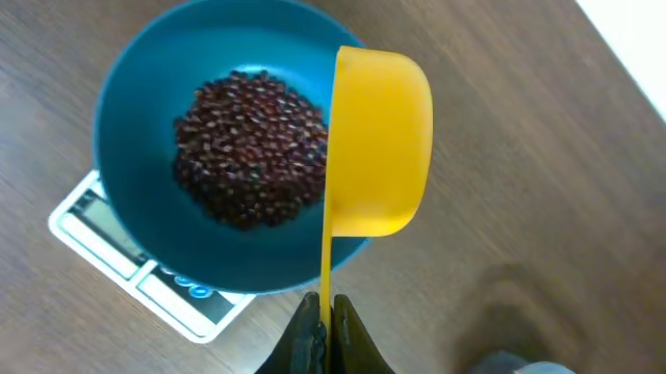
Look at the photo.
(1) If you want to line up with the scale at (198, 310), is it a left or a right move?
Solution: left
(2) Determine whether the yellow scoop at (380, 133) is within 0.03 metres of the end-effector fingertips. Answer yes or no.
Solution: no
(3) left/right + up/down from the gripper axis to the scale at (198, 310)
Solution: left by 10.6 centimetres / down by 13.1 centimetres
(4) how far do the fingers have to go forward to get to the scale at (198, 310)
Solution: roughly 13.1 centimetres
